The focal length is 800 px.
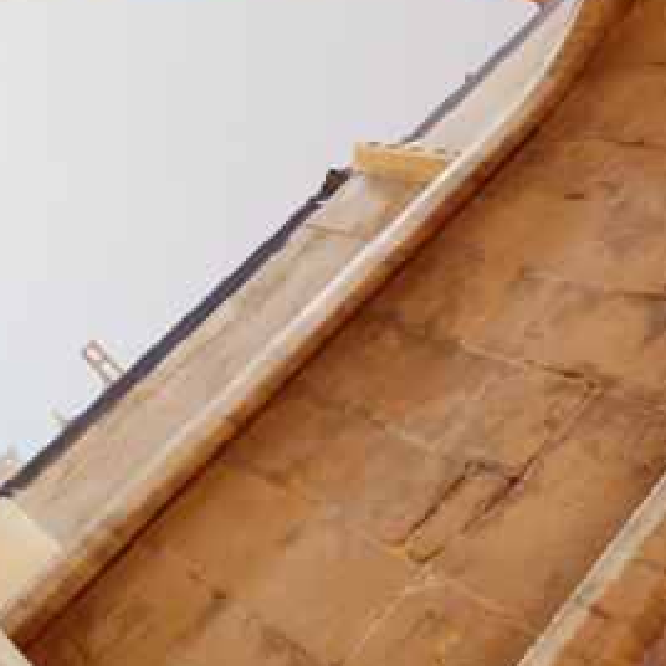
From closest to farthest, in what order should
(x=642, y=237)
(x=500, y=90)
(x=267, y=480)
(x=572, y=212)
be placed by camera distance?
(x=267, y=480) → (x=642, y=237) → (x=572, y=212) → (x=500, y=90)

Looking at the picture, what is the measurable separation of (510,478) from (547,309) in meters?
1.21

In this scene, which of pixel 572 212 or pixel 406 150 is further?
pixel 406 150

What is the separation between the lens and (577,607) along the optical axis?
3309 mm

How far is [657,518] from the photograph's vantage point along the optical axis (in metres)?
3.52

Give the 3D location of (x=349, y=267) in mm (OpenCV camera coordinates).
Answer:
(68, -404, 5545)

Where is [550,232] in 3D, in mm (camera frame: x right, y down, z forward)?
(1296, -573, 5357)

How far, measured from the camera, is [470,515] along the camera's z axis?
12.9ft

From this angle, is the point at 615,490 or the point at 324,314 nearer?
the point at 615,490

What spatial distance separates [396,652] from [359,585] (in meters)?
0.40

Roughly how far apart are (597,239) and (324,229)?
85.8 inches

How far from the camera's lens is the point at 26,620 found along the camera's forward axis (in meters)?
3.99

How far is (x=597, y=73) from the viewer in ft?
20.9

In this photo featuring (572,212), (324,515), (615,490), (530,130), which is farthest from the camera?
(530,130)

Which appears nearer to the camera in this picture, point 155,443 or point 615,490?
point 615,490

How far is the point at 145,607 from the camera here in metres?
4.01

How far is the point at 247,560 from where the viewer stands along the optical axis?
407 centimetres

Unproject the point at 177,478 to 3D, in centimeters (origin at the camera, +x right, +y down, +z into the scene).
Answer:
(-92, 86, 450)

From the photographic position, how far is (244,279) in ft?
22.3

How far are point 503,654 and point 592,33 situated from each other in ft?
15.6

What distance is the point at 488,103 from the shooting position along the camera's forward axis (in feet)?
24.5

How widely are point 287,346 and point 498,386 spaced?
4.36 ft

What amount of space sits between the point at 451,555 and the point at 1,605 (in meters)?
2.77
